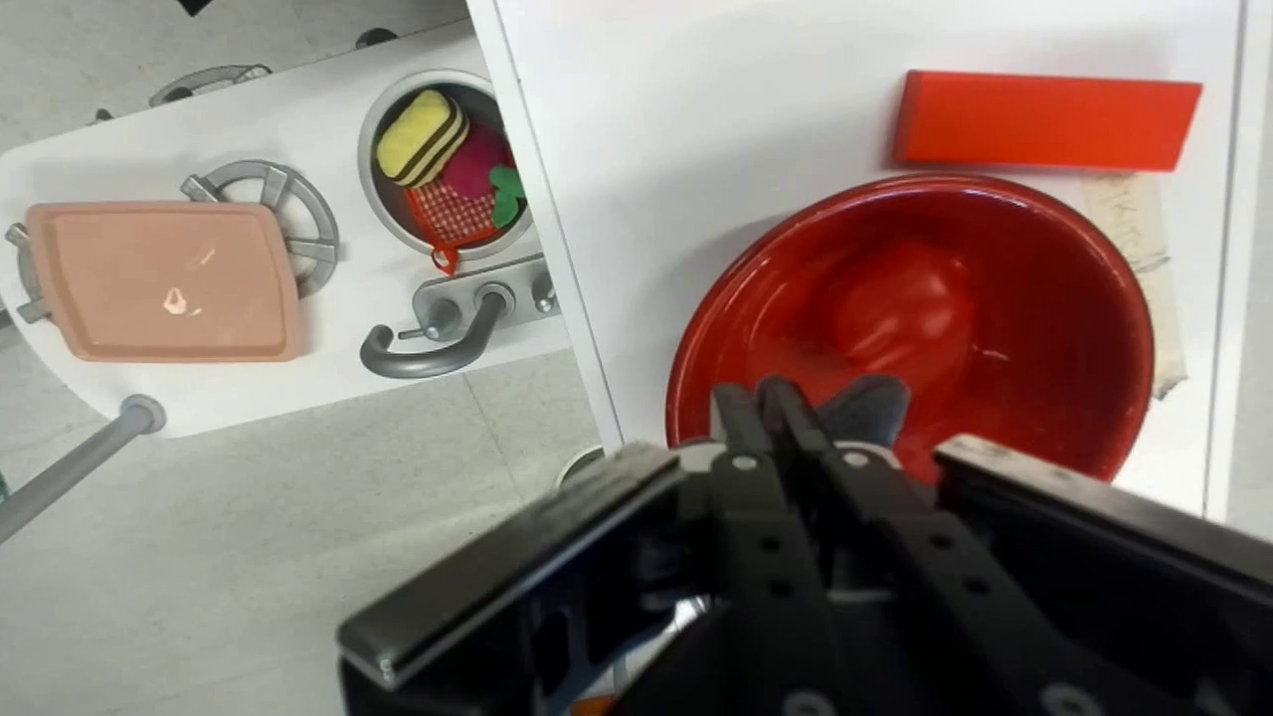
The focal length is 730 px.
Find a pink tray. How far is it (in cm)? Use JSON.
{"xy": [164, 278], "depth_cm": 64.4}
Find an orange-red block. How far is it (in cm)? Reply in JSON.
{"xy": [1049, 120], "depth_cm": 24.0}
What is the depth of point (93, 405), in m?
0.71
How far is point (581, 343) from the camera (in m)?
0.29
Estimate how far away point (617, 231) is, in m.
0.27
